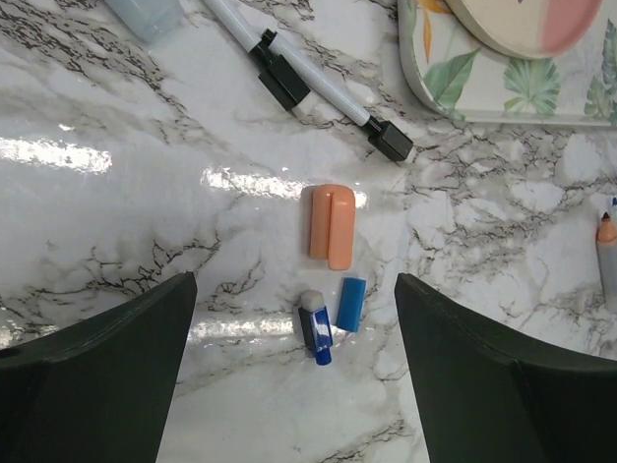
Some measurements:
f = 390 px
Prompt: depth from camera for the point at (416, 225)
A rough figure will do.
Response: approximately 25 cm

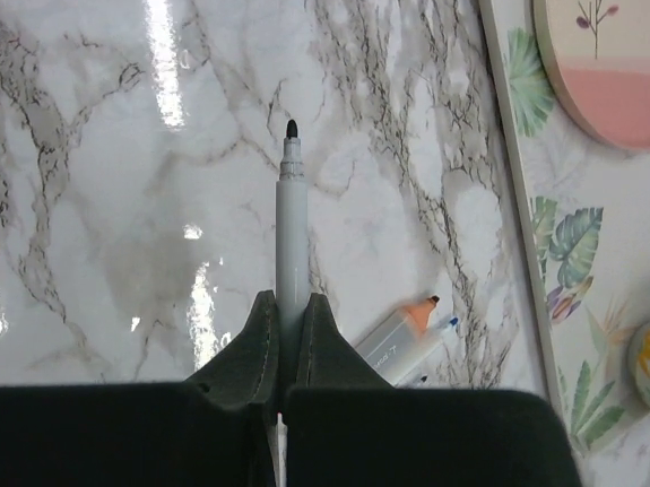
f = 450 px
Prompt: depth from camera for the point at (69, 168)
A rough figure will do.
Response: approximately 19 cm

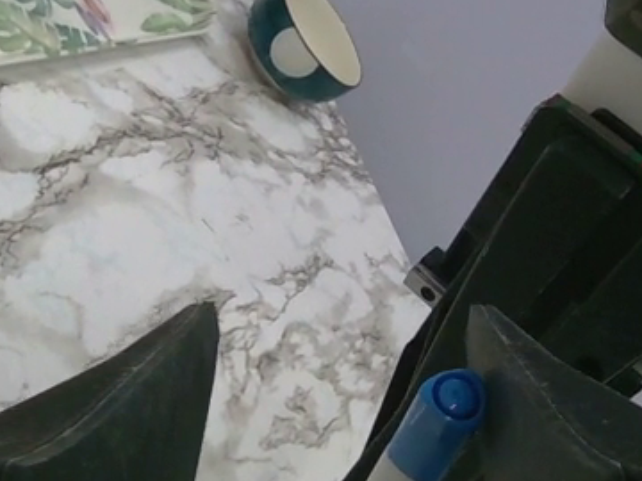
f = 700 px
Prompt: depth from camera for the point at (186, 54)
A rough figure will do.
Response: approximately 54 cm

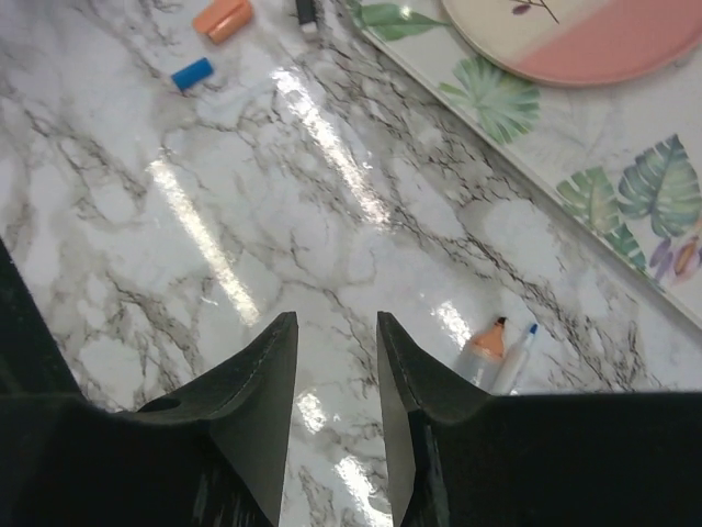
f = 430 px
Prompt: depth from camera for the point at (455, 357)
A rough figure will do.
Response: approximately 30 cm

